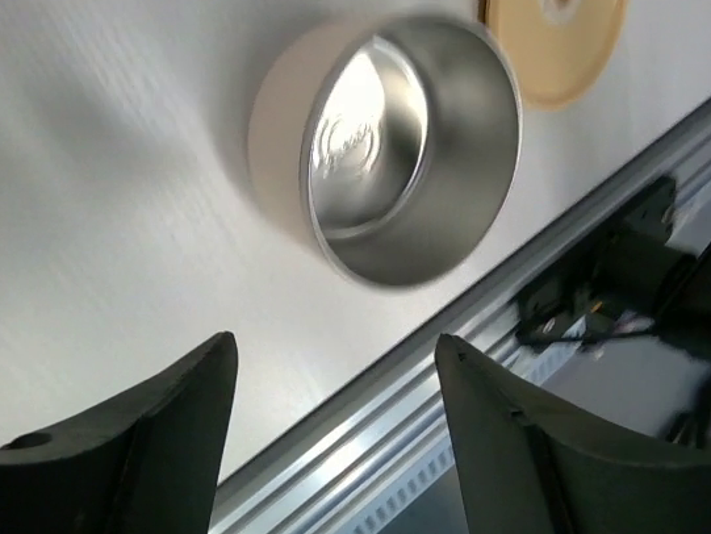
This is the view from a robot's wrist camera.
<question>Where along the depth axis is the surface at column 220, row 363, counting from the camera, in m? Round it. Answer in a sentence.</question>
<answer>Relative to the camera, the surface at column 220, row 363 sits at a depth of 0.13 meters.</answer>
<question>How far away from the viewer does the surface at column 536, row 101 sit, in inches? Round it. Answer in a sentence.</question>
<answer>The camera is separated from the surface at column 536, row 101 by 13 inches.</answer>
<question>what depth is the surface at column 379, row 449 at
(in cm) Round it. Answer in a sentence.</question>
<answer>From the lens, the surface at column 379, row 449 is about 37 centimeters away.</answer>
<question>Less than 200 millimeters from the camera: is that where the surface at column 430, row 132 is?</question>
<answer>Nope.</answer>
